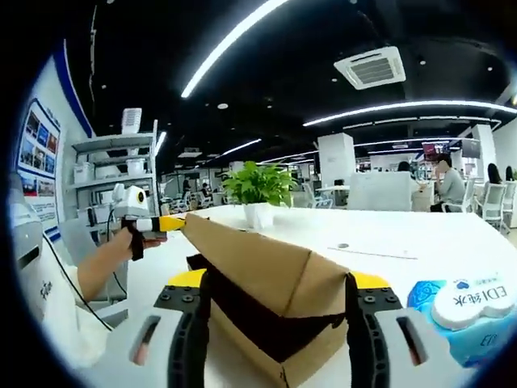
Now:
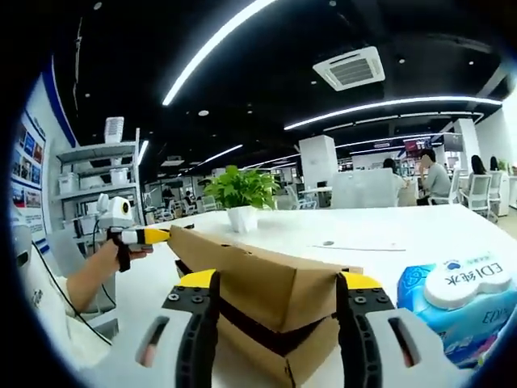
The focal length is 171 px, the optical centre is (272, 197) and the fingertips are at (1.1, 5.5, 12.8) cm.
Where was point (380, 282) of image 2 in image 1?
[389, 282]
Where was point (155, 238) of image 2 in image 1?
[170, 225]
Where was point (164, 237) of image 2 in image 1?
[179, 225]
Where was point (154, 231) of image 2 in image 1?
[169, 219]
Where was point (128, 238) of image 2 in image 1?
[143, 226]
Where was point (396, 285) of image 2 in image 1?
[406, 298]
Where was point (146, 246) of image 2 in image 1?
[160, 235]
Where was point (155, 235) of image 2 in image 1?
[170, 223]
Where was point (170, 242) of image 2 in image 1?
[185, 230]
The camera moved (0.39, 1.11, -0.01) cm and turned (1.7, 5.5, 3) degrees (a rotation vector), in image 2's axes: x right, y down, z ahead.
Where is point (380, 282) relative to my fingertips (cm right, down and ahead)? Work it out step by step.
Same point in image 1: (389, 282)
Lens distortion: too large to triangulate
Depth: about 25.4 cm
Right of the camera: about 21.2 cm
Down from the camera: about 16.8 cm
Offset = (right, down, depth) - fingertips = (21.2, 16.8, 25.4) - (1.1, 5.5, 12.8) = (20.1, 11.3, 12.6) cm
If I closed now, would that point be between the fingertips? no
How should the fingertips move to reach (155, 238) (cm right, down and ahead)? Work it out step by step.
Same point in image 1: (170, 225)
Lens distortion: too large to triangulate
Depth: about 23.0 cm
Right of the camera: about -19.5 cm
Down from the camera: about 6.8 cm
Offset = (right, down, depth) - fingertips = (-19.5, 6.8, 23.0) - (1.1, 5.5, 12.8) = (-20.6, 1.3, 10.2) cm
If I closed now, would that point be between the fingertips? no
